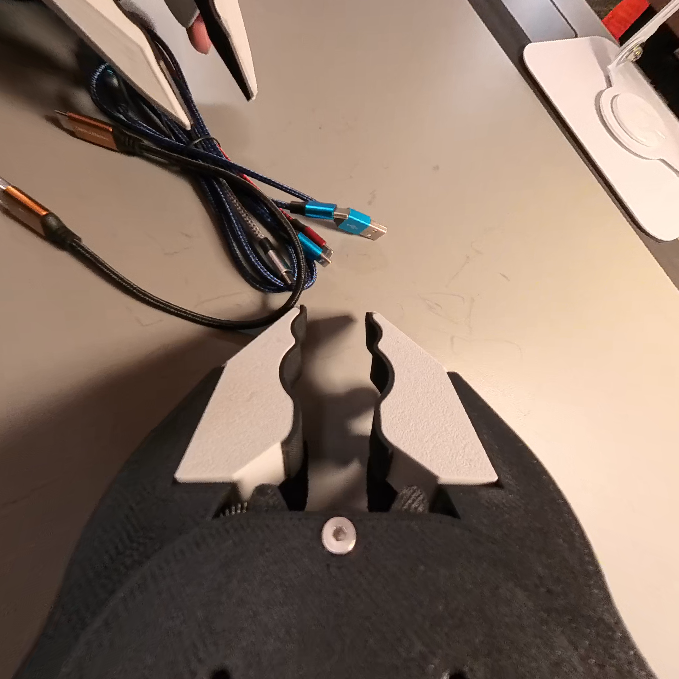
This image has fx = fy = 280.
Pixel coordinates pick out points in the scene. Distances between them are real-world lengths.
* **measured distance the point at (671, 535) to the point at (640, 318):** 145 mm
* **measured distance the point at (53, 295) to the point at (416, 388):** 162 mm
* **measured distance the point at (586, 363) to the point at (524, 433):** 74 mm
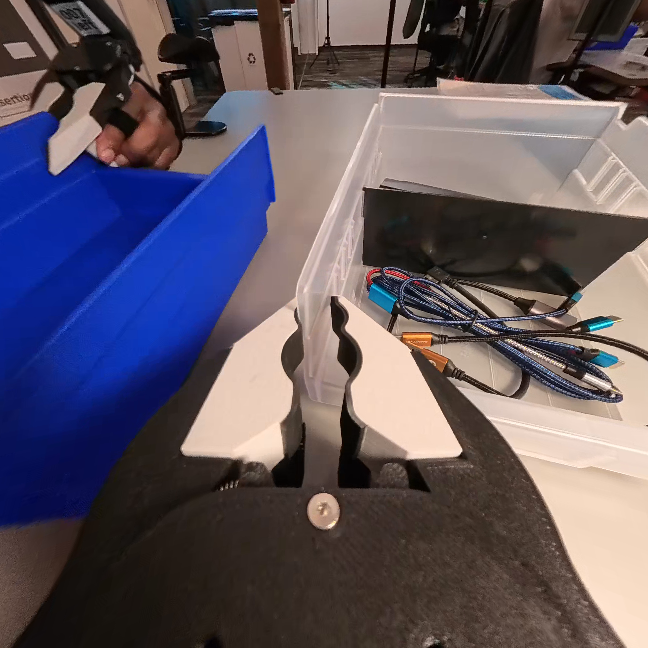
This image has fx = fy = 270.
* **measured distance the point at (195, 240) to the point at (211, 85):** 5222 mm
* **measured distance the point at (260, 29) to the point at (203, 24):** 2250 mm
* **measured distance the point at (249, 82) to the point at (589, 10):** 3141 mm
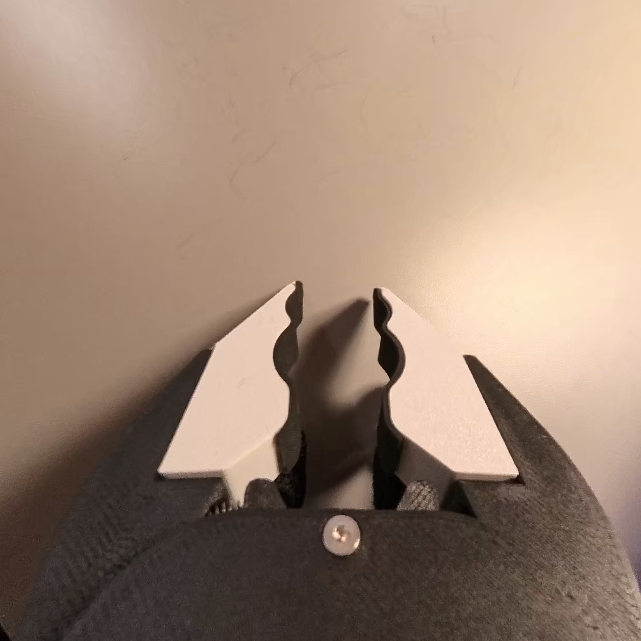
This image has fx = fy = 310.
* **measured distance the point at (55, 495) to the point at (544, 10):** 419 mm
* **measured distance the point at (2, 56) to the point at (191, 35):** 94 mm
* **measured distance the point at (253, 377) to the point at (376, 453):** 80 mm
